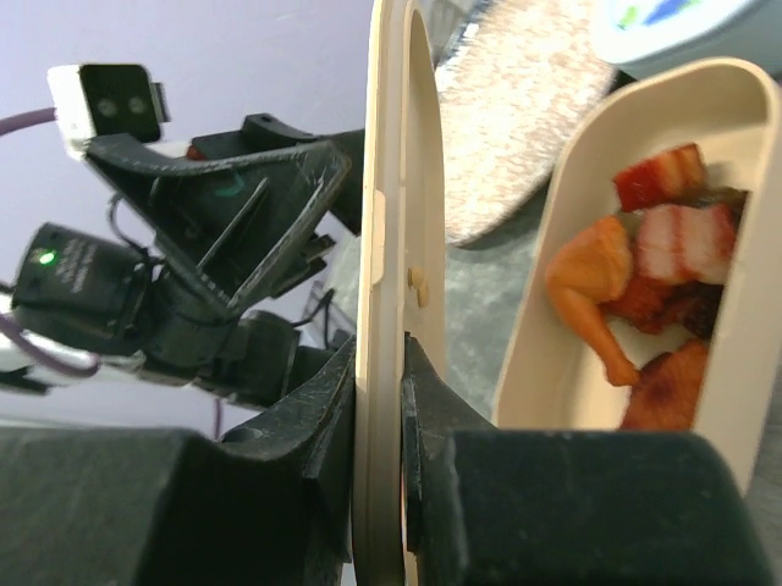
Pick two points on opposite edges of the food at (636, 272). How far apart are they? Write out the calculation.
Actual size ≈ 9.5 cm
Edges: (610, 382), (666, 152)
Size in the image = √((666 - 610)² + (382 - 152)²) = 237 px
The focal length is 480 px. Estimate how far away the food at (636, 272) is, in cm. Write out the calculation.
Distance = focal length × actual size / size in the image = 480 × 9.5 / 237 = 19.2 cm
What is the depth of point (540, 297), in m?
0.227
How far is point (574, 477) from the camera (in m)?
0.032
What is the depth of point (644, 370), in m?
0.192
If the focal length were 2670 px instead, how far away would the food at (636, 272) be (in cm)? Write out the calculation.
Distance = focal length × actual size / size in the image = 2670 × 9.5 / 237 = 107.0 cm
